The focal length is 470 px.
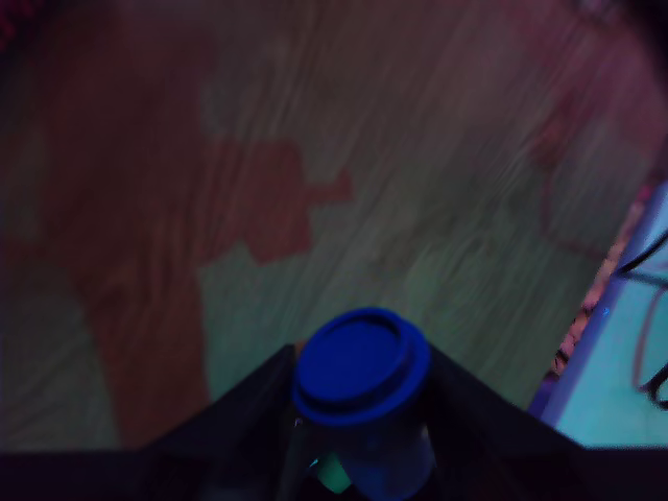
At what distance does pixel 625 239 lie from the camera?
36.2 centimetres

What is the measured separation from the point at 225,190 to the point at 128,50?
10.3 cm

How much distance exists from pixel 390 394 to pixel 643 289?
34.2 centimetres

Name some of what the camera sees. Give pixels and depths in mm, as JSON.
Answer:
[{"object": "blue coffee capsule", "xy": [362, 361], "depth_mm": 106}]

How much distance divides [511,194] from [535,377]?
0.440 feet

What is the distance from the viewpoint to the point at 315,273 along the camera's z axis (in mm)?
314

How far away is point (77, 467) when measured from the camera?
0.181ft

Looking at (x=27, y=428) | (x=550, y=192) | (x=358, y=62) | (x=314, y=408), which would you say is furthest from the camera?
(x=550, y=192)

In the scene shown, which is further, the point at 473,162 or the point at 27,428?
the point at 473,162

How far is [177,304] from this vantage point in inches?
11.67

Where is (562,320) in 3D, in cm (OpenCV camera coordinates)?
(16.6, 4.9, 34.9)

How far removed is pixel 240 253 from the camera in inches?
12.01

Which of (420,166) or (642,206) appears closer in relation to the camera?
(420,166)

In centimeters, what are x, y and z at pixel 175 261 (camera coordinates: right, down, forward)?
(-10.1, 0.4, 29.7)

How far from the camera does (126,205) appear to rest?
292mm

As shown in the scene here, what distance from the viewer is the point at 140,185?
0.964 ft

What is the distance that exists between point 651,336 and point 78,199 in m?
0.412

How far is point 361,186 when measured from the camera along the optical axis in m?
0.322
